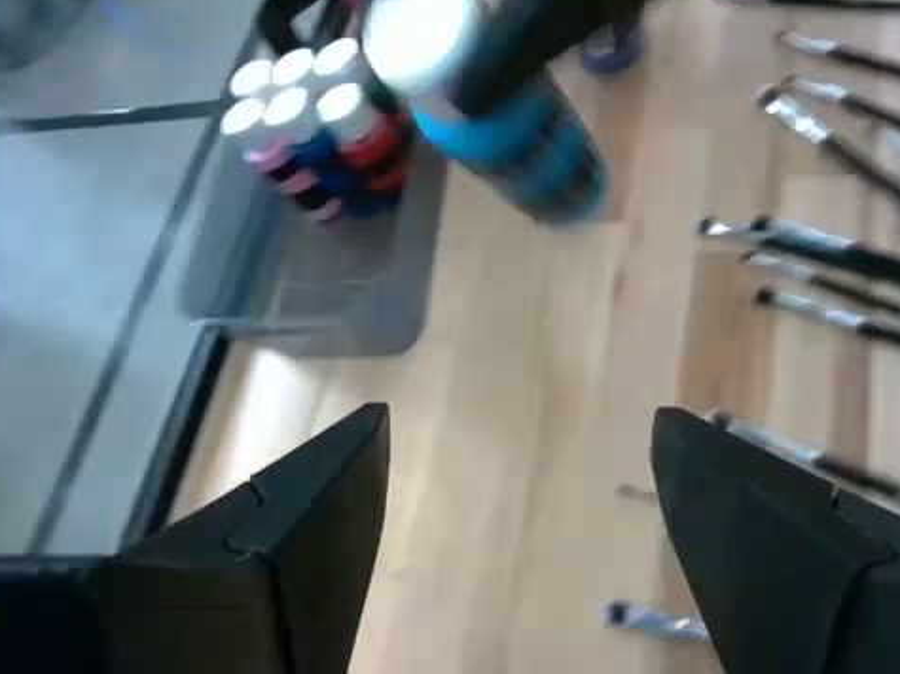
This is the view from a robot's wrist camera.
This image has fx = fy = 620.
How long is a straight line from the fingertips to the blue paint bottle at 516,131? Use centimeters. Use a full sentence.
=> From the end effector fingertips to the blue paint bottle at 516,131 it is 7.7 centimetres.
